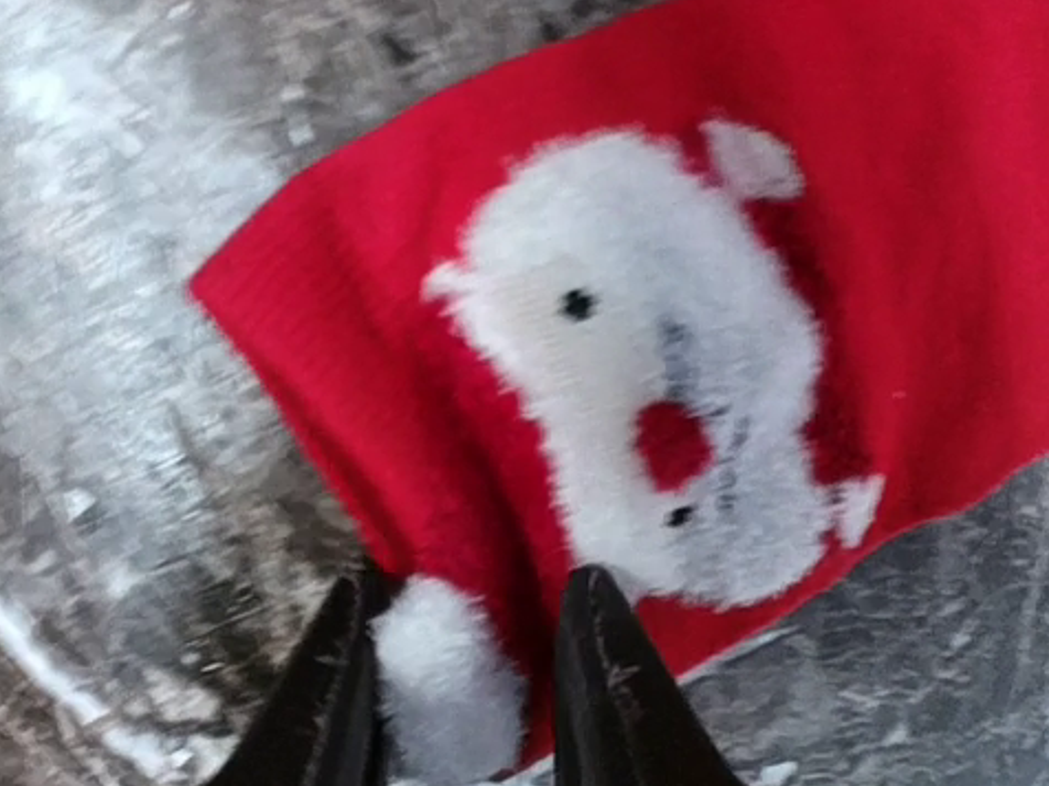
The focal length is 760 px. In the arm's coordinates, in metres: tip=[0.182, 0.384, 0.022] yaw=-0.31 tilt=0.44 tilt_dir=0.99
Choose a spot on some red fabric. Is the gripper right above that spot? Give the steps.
Red fabric: at (977, 78)
Spot straight below the gripper: (477, 614)
Error right in the image ≈ 0.066 m
Error up in the image ≈ 0.064 m
Image right, in the arm's axes = (cos(yaw), sin(yaw)) = (cos(-0.31), sin(-0.31)) = (0.952, -0.305)
Image up, in the arm's axes = (-sin(yaw), cos(yaw)) = (0.305, 0.952)
Move = error right * image right + error up * image up = 0.066 * (0.952, -0.305) + 0.064 * (0.305, 0.952) = (0.082, 0.041) m
New position = tip + move = (0.182, 0.384) + (0.082, 0.041) = (0.264, 0.425) m
Length of the move = sqrt(0.082^2 + 0.041^2) = 0.092 m
Lined up (within 0.02 m)? 0.092 >= 0.02, so no
